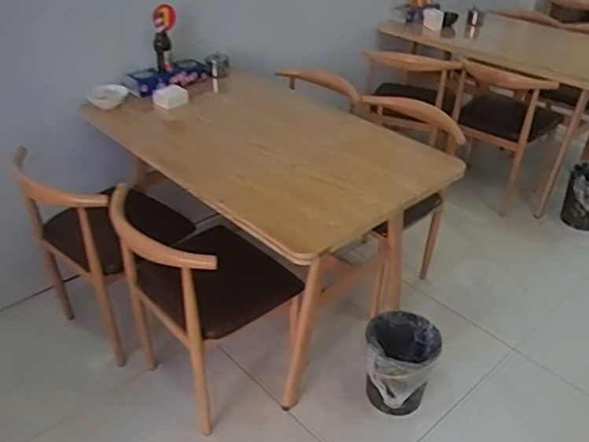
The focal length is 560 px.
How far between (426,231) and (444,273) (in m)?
0.350

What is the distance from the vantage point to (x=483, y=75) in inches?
91.06

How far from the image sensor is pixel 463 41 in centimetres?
272.8

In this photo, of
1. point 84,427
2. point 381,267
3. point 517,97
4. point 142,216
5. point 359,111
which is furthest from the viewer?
point 517,97

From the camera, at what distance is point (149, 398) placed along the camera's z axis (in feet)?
5.580

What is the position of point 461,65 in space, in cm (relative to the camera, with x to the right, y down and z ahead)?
(71.7, -66.8, 239.6)

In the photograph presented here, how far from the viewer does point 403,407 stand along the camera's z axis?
167.3 cm

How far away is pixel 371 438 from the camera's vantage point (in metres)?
1.606

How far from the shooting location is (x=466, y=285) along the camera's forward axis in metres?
2.209

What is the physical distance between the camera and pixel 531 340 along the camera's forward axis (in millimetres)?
1933

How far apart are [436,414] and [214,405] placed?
2.190 feet

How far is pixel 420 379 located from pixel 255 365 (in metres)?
0.584

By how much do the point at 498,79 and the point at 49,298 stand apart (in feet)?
6.353

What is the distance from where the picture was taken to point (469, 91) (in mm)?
2602

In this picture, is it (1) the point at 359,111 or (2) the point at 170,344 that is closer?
(2) the point at 170,344

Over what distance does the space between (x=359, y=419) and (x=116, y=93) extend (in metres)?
1.247

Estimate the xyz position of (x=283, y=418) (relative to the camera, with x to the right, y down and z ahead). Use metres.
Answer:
(-0.033, 0.589, 1.667)

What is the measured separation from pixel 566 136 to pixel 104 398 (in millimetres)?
2056

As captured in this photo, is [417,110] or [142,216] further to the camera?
[417,110]

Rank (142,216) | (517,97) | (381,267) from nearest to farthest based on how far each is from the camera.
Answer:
(142,216)
(381,267)
(517,97)

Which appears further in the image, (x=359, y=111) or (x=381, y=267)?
(x=359, y=111)

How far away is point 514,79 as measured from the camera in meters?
2.254

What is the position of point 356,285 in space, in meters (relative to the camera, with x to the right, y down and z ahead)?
(0.208, 0.215, 1.868)
